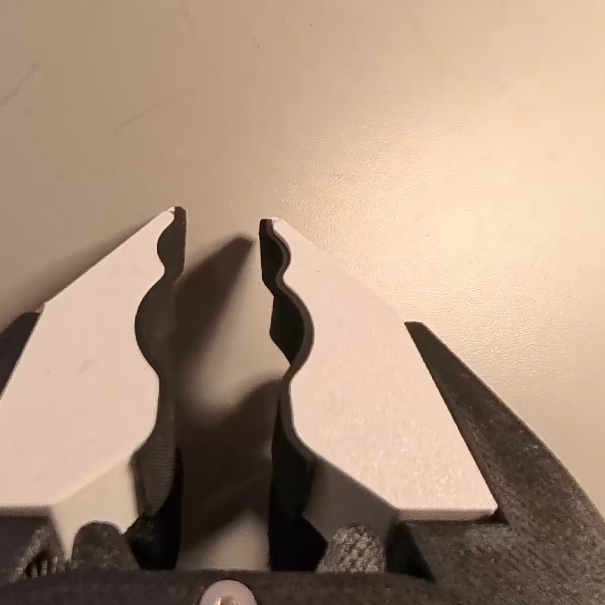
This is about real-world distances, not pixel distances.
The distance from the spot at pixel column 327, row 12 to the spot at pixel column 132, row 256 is 13.5 cm.
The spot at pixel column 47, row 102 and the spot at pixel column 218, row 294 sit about 7.9 cm from each other.
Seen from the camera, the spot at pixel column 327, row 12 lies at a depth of 18.6 cm.
